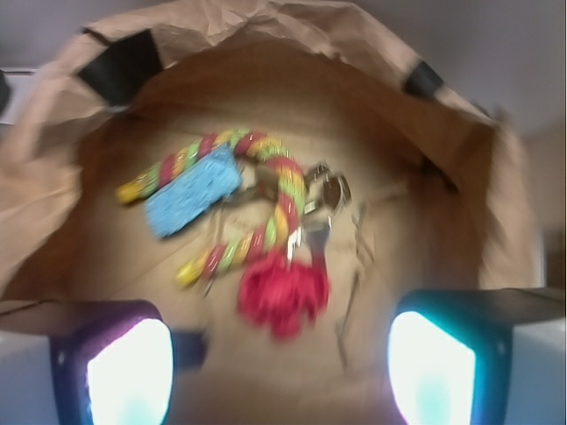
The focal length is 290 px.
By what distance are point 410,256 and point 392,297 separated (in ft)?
0.113

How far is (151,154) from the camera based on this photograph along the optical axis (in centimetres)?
20.4

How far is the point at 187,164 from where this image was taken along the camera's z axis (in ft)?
0.635

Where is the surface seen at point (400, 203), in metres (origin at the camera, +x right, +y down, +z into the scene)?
(0.101, -0.010, 0.221)

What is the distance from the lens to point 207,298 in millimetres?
196

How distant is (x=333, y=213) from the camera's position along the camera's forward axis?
0.701ft

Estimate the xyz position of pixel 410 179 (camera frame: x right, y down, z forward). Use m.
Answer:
(0.110, -0.029, 0.224)

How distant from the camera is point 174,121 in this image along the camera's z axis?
0.208 meters

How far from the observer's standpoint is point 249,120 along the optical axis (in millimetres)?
213

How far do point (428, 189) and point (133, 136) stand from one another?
223mm

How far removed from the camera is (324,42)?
15.4cm

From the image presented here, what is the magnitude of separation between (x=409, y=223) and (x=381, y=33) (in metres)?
0.135

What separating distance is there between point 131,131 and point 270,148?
0.327ft

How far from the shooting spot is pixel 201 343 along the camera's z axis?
0.192 metres

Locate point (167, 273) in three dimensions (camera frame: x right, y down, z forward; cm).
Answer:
(-6.8, 3.8, 19.5)

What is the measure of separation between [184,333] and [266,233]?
0.282ft

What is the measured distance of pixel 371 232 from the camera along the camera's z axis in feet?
0.708
